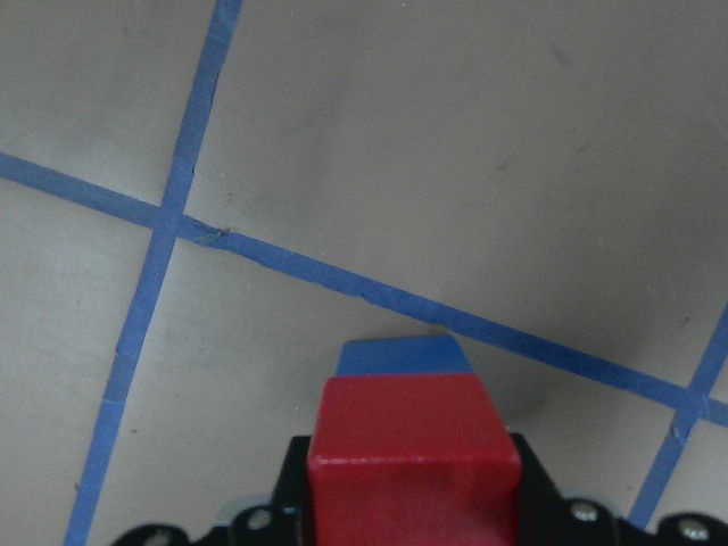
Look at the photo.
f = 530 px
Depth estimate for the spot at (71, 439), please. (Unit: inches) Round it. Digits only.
9
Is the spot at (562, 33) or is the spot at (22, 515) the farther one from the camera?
spot at (22, 515)
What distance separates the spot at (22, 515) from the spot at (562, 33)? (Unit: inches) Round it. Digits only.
12
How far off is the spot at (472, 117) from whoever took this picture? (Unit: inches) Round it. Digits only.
8
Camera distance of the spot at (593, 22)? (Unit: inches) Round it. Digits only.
8
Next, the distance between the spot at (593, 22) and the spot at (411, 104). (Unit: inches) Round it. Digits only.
3
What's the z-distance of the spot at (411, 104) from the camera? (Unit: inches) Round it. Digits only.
8
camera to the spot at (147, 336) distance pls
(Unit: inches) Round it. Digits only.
9
